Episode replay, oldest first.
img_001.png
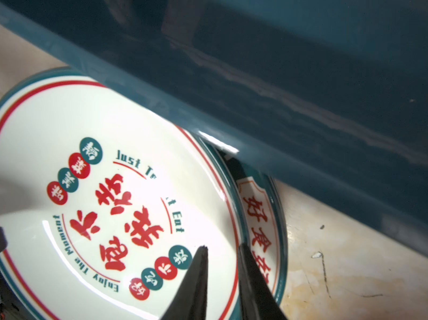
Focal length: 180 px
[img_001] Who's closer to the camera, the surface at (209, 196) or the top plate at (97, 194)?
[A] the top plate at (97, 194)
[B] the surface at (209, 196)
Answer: B
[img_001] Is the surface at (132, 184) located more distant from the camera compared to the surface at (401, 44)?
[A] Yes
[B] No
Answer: A
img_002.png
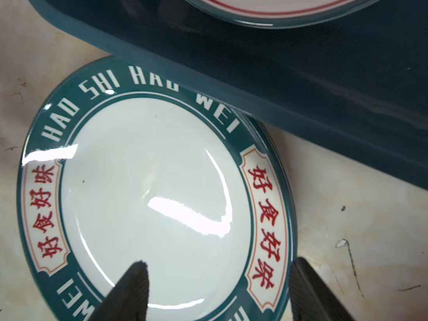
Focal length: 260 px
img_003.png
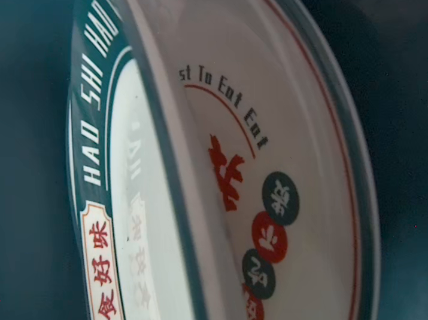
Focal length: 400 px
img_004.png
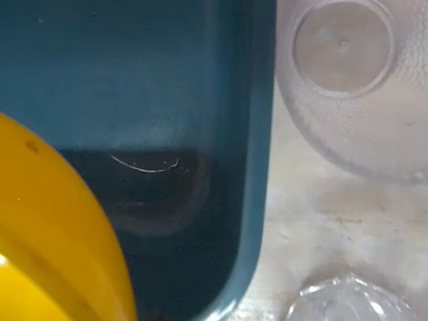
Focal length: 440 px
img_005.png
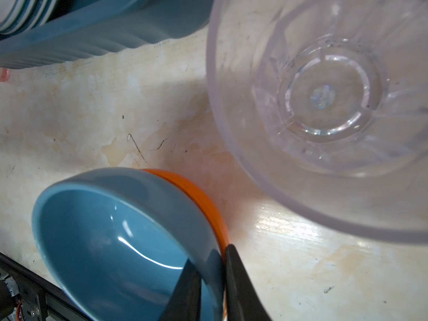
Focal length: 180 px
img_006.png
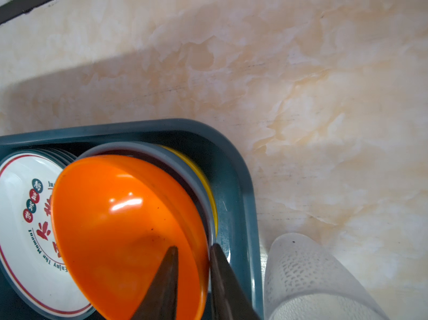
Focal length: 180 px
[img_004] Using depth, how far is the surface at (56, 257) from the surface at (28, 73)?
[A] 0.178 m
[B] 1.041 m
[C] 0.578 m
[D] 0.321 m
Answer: A
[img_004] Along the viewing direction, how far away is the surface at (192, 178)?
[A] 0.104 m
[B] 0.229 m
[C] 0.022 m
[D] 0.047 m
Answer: B
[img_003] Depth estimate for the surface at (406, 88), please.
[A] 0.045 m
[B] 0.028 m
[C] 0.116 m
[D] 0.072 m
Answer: C
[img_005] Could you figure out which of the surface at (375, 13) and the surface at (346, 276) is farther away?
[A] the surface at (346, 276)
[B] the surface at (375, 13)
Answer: A
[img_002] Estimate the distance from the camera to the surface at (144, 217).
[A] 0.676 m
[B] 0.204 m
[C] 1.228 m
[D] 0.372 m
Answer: B
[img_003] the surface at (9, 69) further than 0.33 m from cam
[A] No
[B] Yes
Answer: A
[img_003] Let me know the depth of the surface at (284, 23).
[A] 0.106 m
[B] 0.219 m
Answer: A
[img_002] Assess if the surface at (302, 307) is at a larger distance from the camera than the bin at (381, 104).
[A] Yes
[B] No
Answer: B
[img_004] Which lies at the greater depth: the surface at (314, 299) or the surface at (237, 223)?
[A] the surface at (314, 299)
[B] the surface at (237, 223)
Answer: A
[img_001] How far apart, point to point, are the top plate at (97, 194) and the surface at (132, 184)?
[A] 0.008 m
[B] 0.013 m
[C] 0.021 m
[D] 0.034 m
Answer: D
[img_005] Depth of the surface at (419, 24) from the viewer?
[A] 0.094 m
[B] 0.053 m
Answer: A
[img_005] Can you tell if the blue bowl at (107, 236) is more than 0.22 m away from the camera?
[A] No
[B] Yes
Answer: A
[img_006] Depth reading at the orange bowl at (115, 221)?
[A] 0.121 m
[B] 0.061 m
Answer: A
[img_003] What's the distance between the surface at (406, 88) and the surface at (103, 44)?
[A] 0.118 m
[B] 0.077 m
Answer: A
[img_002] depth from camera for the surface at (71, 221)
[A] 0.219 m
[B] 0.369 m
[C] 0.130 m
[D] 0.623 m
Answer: A
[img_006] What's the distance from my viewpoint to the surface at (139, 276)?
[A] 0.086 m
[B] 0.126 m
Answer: B
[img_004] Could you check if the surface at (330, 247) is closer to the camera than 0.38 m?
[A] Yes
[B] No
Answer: A
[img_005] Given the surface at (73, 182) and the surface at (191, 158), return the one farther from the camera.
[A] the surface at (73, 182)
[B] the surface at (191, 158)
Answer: B
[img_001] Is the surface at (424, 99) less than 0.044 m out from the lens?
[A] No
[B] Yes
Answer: A
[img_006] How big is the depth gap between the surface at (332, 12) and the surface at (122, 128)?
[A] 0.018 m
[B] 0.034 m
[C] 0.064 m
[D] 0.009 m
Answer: B
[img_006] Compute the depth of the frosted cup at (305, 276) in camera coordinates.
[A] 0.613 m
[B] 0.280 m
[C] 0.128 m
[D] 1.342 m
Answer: C
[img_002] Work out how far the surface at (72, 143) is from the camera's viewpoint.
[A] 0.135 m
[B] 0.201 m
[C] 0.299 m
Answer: B
